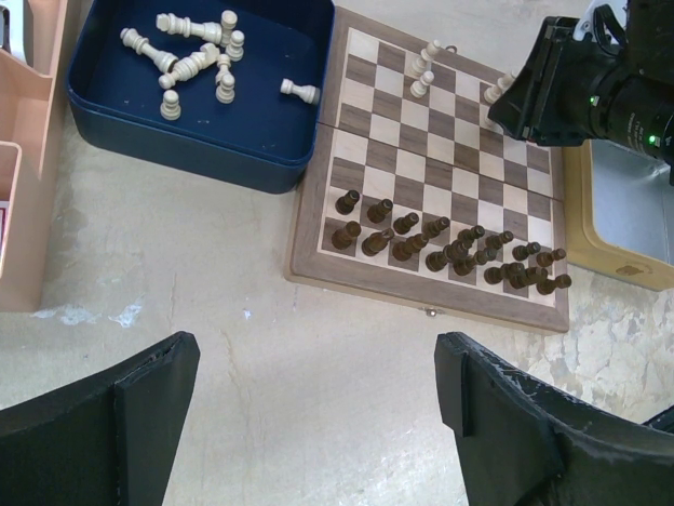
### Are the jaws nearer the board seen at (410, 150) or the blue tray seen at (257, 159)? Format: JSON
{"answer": "blue tray"}

